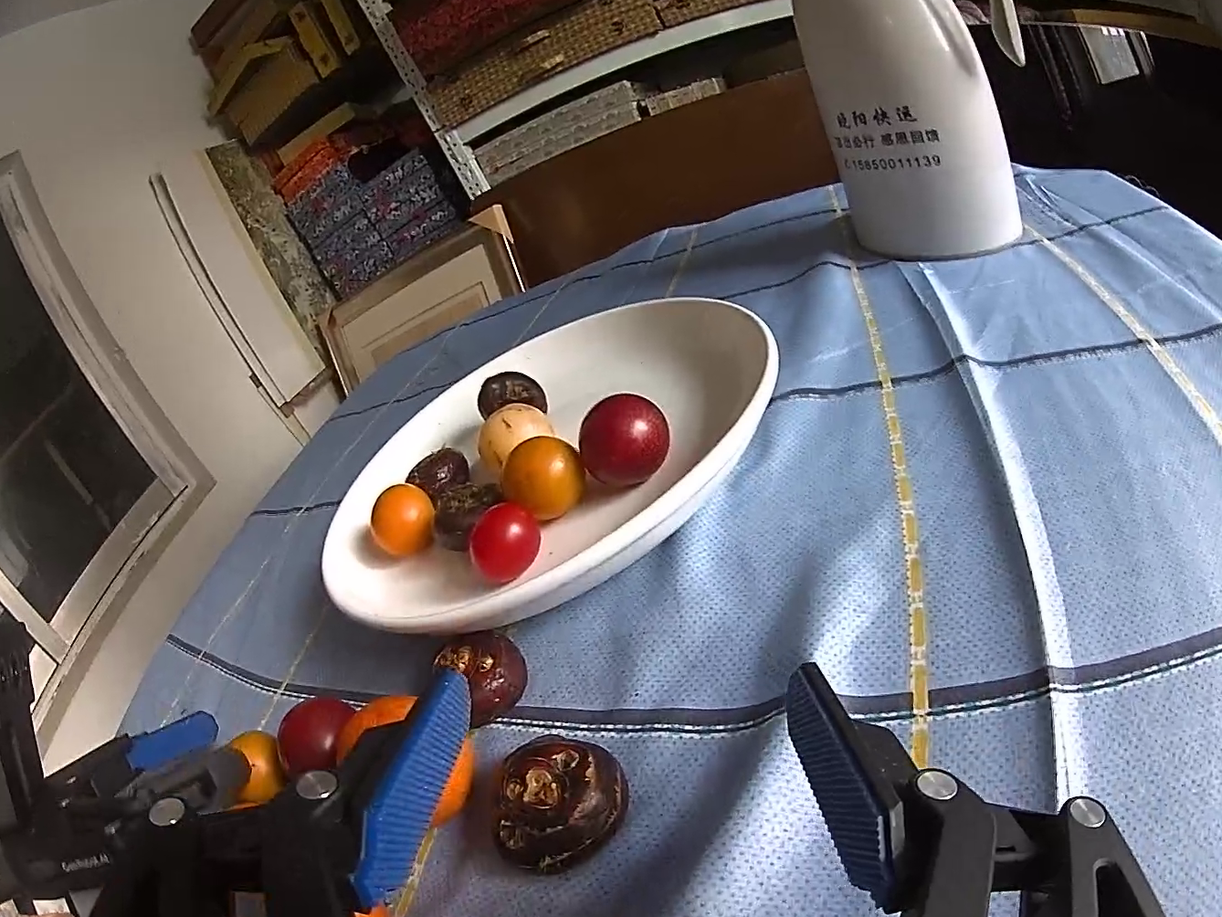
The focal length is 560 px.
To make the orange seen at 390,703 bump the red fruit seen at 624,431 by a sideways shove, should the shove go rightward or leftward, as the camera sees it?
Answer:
rightward
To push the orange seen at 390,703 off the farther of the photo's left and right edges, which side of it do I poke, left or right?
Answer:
left
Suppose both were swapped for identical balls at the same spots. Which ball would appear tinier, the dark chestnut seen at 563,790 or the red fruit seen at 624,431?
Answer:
the red fruit
